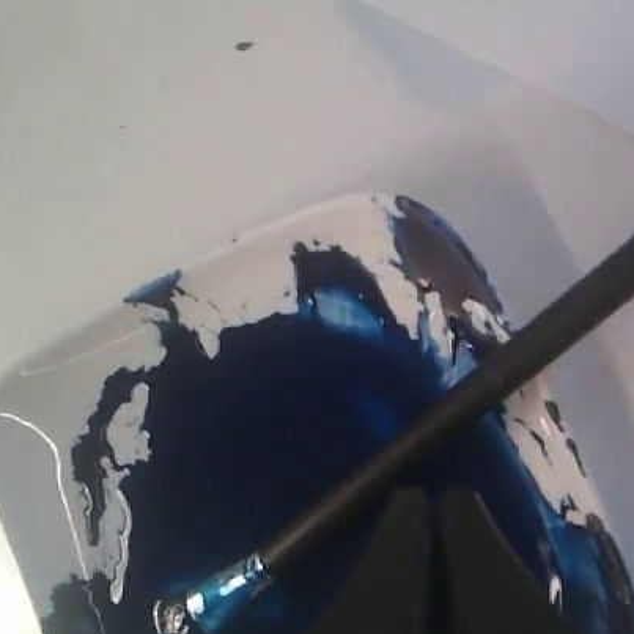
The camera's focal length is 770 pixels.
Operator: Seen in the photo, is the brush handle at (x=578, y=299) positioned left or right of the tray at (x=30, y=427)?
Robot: right
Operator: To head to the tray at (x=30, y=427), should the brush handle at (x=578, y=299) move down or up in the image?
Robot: down
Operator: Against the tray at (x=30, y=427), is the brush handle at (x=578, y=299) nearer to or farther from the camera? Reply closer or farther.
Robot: closer
